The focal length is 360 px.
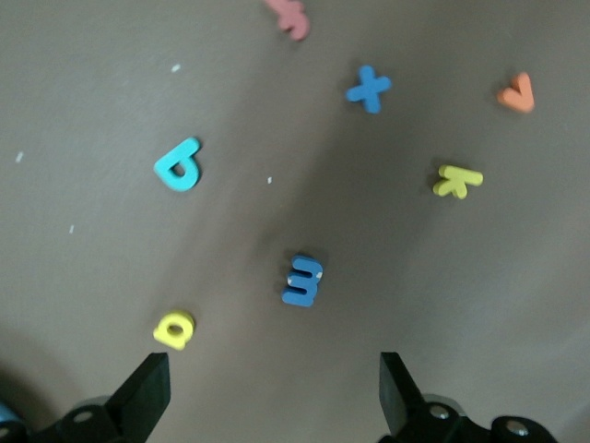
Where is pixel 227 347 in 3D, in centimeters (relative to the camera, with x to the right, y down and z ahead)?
(-5.4, 9.4, 27.4)

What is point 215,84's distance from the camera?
0.223 m

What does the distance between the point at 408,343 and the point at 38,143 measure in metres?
0.306

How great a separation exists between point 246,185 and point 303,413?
7.89 inches

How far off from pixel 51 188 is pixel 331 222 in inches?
7.29

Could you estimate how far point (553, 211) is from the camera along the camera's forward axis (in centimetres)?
29.1

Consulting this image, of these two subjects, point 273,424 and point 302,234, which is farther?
point 273,424

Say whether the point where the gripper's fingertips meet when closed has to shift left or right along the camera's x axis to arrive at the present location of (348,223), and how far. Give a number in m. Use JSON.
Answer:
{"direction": "right", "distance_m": 0.048}

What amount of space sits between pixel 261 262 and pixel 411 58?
0.572 feet

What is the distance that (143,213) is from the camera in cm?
23.7

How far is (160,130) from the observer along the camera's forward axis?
8.84 inches

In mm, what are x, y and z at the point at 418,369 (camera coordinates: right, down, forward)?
(105, 126, 312)

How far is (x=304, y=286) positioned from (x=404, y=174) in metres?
0.109

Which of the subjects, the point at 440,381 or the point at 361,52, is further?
the point at 440,381

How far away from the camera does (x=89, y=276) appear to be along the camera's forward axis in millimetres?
242

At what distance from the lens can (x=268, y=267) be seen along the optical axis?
262 millimetres

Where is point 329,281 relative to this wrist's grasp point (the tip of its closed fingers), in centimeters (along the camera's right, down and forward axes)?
(3.5, -1.9, 11.0)

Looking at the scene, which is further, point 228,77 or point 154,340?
point 154,340

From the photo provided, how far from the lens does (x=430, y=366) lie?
313 millimetres

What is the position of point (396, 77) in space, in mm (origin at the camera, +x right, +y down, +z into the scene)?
(67, -100, 240)

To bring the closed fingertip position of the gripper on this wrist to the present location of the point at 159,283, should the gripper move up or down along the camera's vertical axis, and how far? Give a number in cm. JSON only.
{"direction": "up", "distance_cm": 2.1}

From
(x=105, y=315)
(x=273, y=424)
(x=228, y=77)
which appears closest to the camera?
(x=228, y=77)

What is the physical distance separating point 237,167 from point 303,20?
99 mm

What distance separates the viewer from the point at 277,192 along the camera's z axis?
9.77 inches

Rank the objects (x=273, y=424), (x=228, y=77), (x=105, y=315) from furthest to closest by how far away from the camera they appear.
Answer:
(x=273, y=424), (x=105, y=315), (x=228, y=77)

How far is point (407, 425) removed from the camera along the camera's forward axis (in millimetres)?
100

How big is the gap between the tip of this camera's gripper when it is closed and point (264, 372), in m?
0.135
